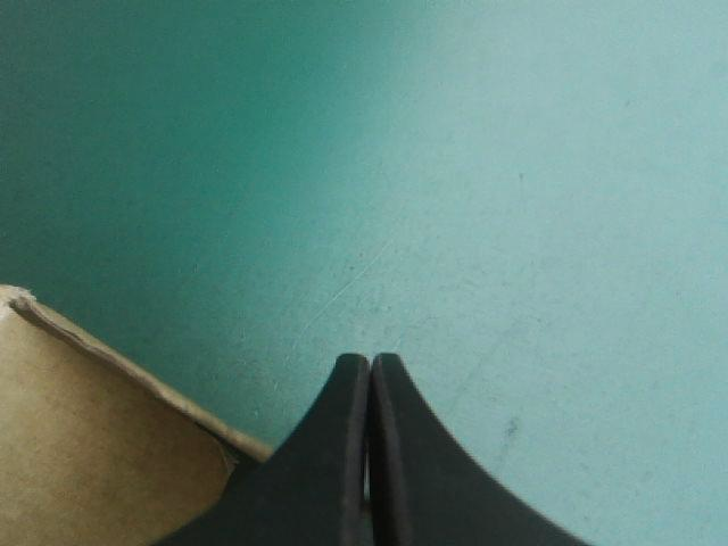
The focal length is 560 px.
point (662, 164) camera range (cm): 34.3
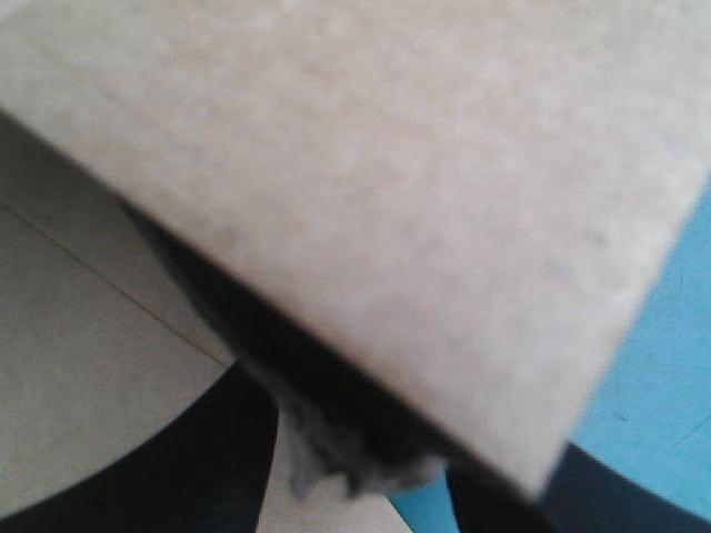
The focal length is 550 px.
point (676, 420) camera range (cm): 22.1
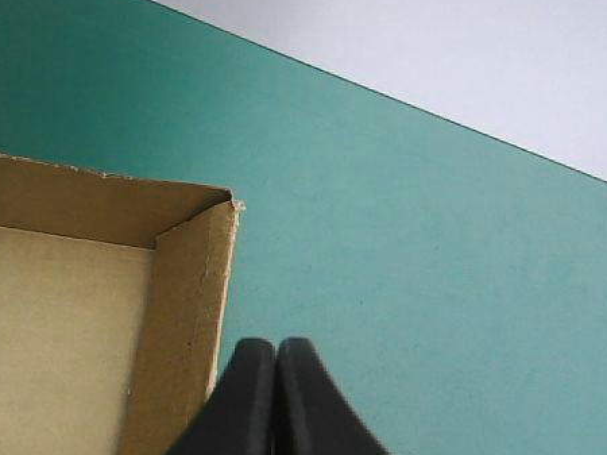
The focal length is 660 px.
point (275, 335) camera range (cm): 51.5
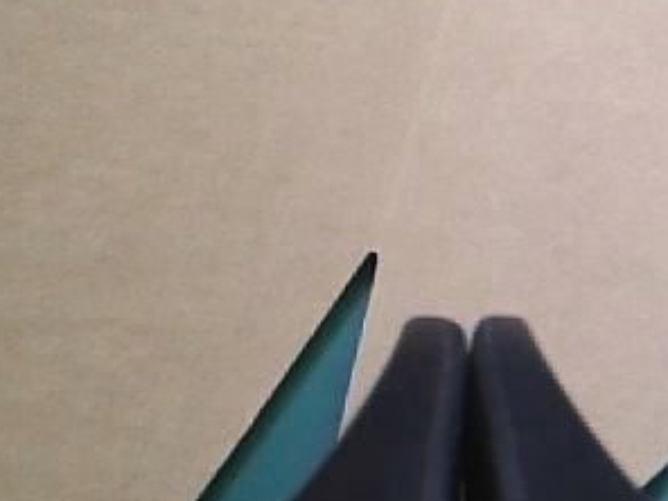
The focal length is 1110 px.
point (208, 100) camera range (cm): 36.7
